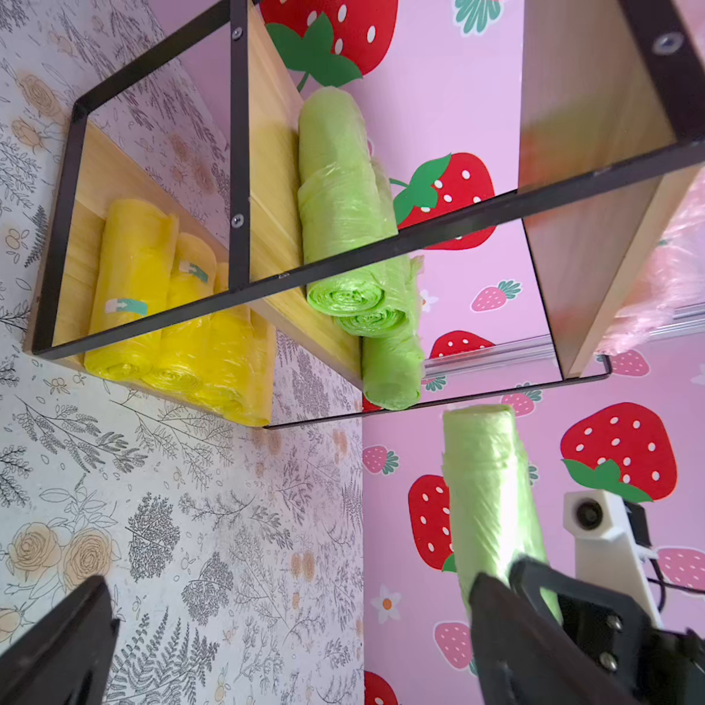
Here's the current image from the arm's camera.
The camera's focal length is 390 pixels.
- the yellow plastic roll at pixel (138, 241) lateral displacement relative to the gripper: Left by 120 mm
- the teal sticker at pixel (118, 304) distance along gripper axis: 200 mm
- side offset from the fingertips to the green roll at pixel (494, 522): Right by 114 mm
- the green roll at pixel (494, 522) forward offset from fingertips along the tool axis: 103 mm
- the yellow plastic roll at pixel (138, 241) distance from lens: 294 mm
- the teal sticker at pixel (118, 304) side relative to gripper (left/right): Left
